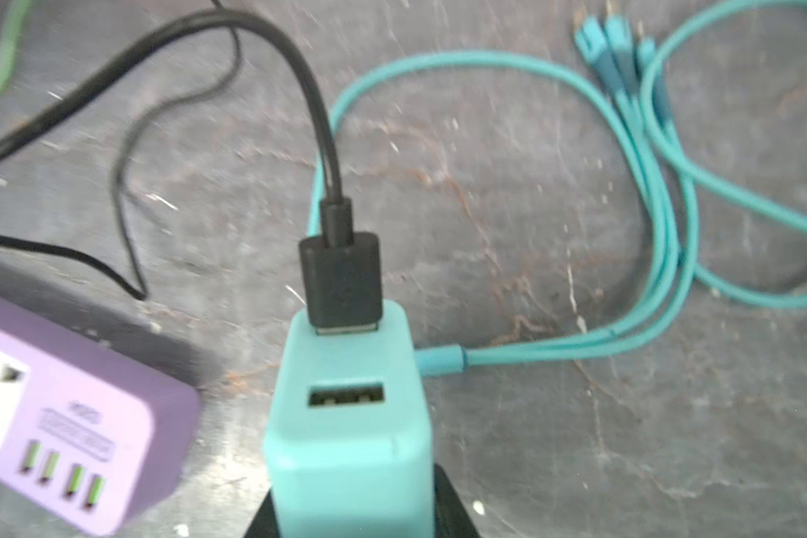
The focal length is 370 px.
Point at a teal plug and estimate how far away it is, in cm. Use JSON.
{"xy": [350, 430], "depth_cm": 5.4}
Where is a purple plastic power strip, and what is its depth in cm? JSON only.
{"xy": [74, 423], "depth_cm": 14.3}
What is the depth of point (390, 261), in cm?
16.0
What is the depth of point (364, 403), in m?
0.06
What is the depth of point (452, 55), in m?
0.16
